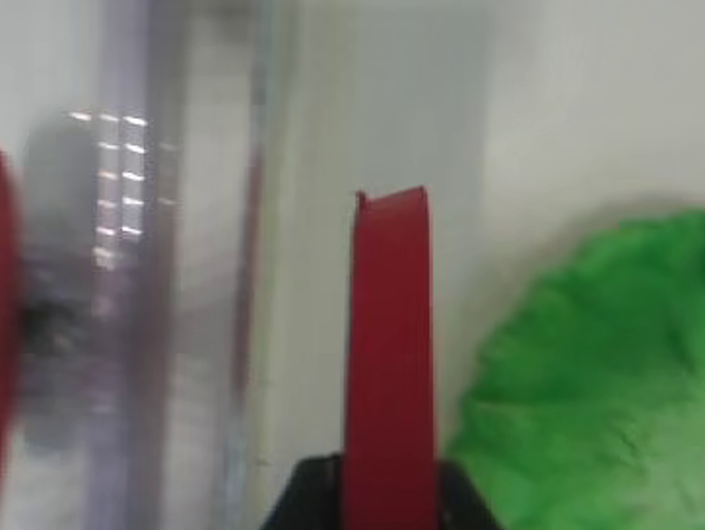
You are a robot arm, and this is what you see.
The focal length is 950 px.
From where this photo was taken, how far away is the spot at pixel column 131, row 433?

8.7 inches

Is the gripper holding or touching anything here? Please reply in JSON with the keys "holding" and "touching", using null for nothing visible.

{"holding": null, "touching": null}

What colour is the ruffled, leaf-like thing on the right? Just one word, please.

Green

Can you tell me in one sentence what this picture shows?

A blurry close-up shows a red strip-like gripper part pointing up from the bottom over a pale surface, with a ruffled lettuce-like item on the right and a clear plastic edge and a bit of something red on the left.

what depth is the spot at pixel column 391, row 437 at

4.0 inches

